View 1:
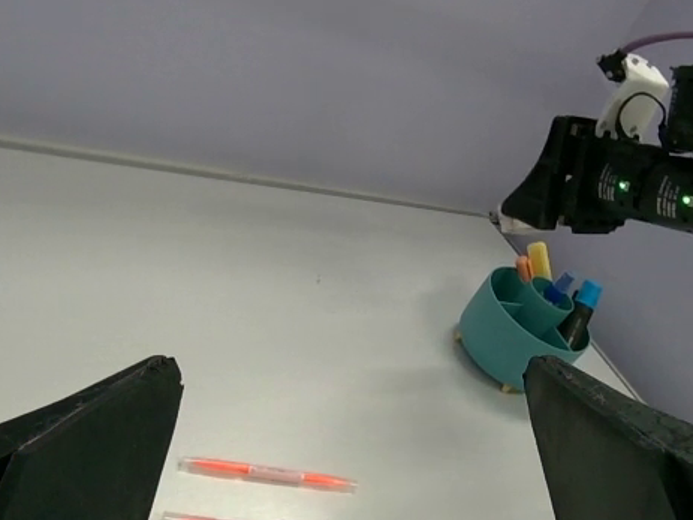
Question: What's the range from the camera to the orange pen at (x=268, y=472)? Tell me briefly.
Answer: Approximately 48.0 cm.

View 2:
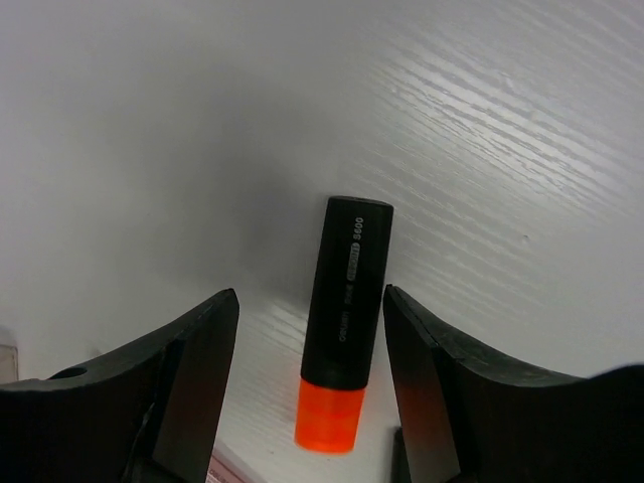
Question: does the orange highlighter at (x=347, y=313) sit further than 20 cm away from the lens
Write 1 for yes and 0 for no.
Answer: 0

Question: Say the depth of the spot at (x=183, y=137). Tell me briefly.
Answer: That's 14.2 cm.

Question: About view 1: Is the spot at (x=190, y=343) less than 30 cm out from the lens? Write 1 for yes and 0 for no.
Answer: 0

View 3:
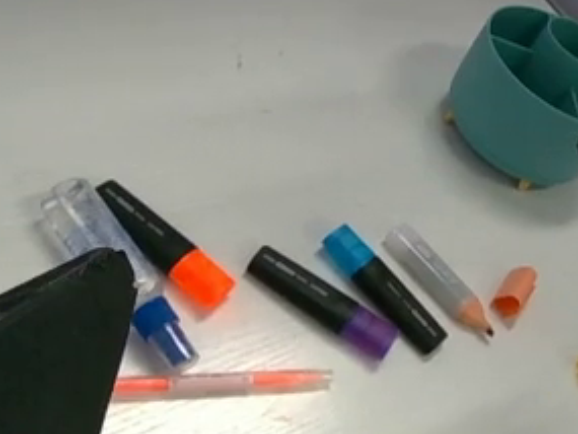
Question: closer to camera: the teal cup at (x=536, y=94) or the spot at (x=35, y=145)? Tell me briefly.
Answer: The spot at (x=35, y=145) is nearer the lens.

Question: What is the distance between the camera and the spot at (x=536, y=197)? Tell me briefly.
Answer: About 66.6 cm from the camera.

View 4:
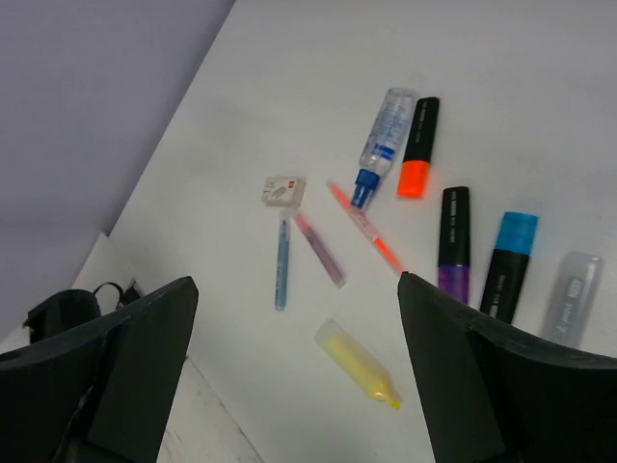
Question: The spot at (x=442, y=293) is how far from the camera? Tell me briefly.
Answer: 11.9 cm from the camera.

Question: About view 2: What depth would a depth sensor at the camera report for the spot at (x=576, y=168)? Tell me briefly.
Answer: Its depth is about 14.1 cm.

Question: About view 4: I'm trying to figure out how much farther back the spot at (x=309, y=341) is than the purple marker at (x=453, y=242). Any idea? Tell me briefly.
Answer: 7.3 cm behind.

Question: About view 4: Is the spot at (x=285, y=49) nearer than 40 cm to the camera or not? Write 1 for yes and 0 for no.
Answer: 0

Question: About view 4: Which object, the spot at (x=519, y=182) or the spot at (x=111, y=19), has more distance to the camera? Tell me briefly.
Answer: I think the spot at (x=111, y=19).

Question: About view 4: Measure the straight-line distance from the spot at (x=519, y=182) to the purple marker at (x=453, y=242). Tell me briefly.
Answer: Roughly 7.3 cm.

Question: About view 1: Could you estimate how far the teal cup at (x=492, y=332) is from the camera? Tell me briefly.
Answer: I'd estimate 67.6 cm.

